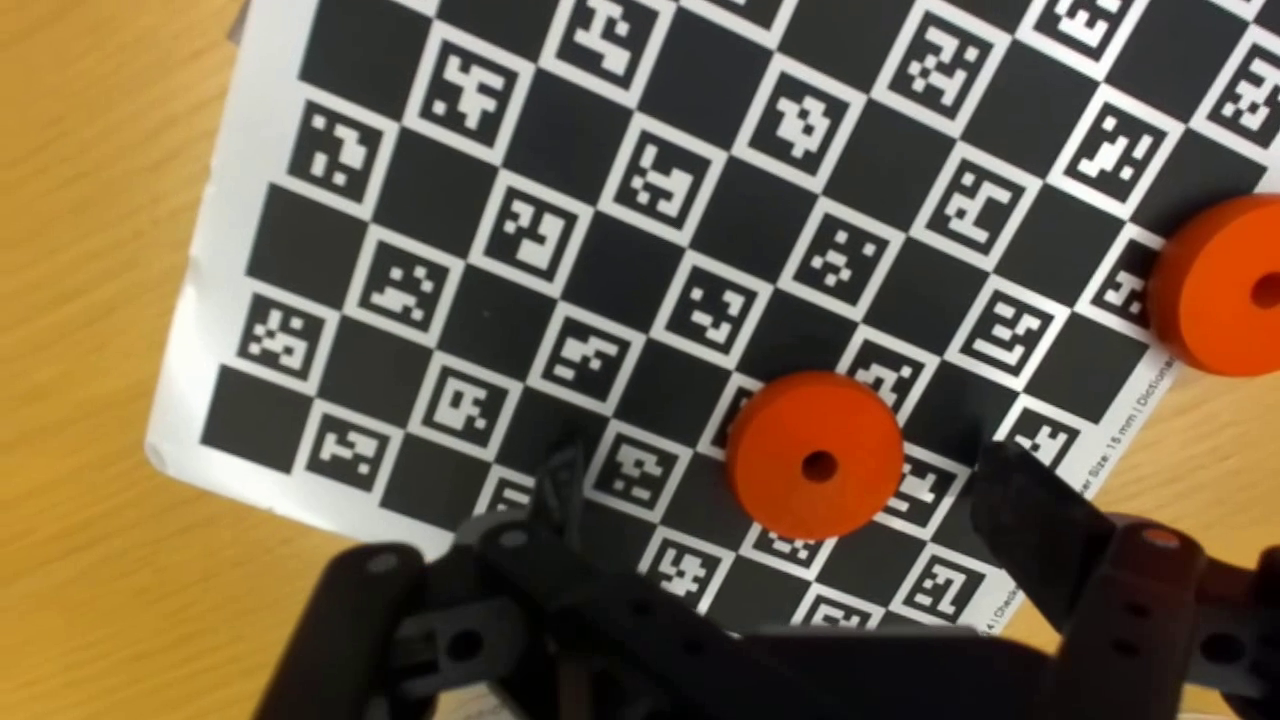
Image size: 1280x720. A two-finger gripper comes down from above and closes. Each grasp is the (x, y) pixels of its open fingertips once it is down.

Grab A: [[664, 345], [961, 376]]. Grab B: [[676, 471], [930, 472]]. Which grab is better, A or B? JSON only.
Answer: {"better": "B", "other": "slips"}

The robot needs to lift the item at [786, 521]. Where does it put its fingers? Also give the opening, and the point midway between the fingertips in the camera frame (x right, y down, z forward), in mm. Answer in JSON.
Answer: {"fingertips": [[687, 509], [932, 383]], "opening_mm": 59, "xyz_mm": [36, 18, 160]}

